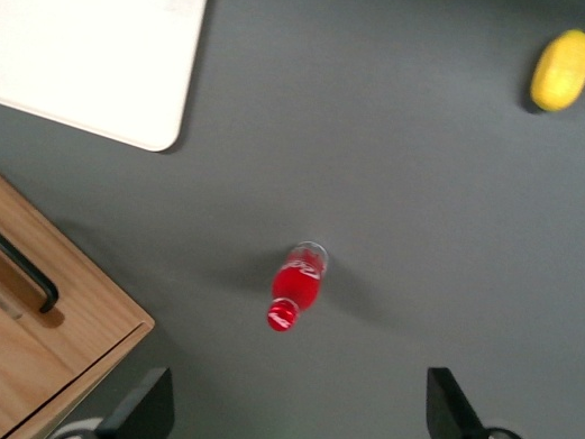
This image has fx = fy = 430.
distance from the cabinet at (25, 351) to point (149, 358)? around 22.5 centimetres
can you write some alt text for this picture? a small red bottle lies on a grey surface, with a wooden box, a white board and a yellow object around the edges.
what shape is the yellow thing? a rounded, elongated oval
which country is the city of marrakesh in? marrakesh is in morocco.
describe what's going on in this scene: a robot's gripper is pointing down at a plain grey surface with a red bottle near the middle. a wooden piece with a black handle sits at the left, below a pale flat board in the top corner. there's also a yellow object over at the upper right.
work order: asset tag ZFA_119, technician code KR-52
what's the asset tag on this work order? the asset tag is ZFA_119.
the cabinet at (25, 351) vs point (357, 238), which is further away point (357, 238)
